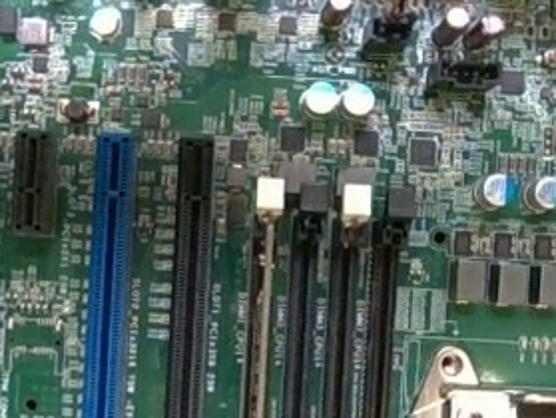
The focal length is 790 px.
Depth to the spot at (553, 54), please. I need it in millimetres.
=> Around 211 millimetres
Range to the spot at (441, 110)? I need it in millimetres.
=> Around 211 millimetres
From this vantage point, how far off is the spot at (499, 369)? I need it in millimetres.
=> Around 207 millimetres
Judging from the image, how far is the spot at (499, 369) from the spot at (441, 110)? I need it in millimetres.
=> Around 69 millimetres
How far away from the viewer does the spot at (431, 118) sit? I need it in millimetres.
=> Around 211 millimetres
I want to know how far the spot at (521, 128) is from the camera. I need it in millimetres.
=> Around 212 millimetres
